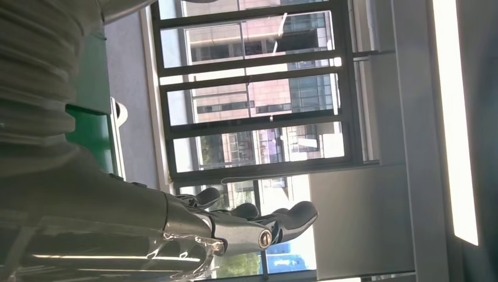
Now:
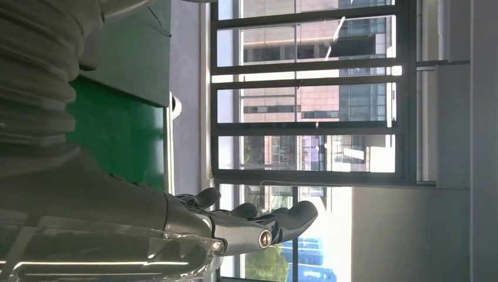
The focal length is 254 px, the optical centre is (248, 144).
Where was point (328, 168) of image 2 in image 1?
[286, 159]
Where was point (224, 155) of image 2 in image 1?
[181, 158]
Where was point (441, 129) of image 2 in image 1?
[380, 112]
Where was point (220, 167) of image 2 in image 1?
[178, 170]
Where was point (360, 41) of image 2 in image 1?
[303, 35]
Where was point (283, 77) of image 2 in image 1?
[233, 74]
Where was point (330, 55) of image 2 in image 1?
[277, 50]
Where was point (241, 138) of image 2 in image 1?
[198, 139]
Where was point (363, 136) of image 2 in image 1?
[315, 125]
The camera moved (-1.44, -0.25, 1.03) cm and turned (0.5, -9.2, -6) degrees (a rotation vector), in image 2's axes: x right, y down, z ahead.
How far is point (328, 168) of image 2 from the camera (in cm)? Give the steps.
Same point in image 1: (286, 159)
Lens distortion: small
Corrected for the turn = (286, 159) rotated by (-0.5, 9.2, 6) degrees = (327, 168)
Shift in x = 327 − 328 = -1 px, too small to triangulate
Estimated depth ≈ 201.6 cm
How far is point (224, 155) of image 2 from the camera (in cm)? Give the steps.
Same point in image 1: (181, 158)
Lens distortion: small
Corrected for the turn = (181, 158) rotated by (-0.5, 9.2, 6) degrees = (222, 155)
Shift in x = 222 − 224 = -2 px, too small to triangulate
Estimated depth ≈ 220.9 cm
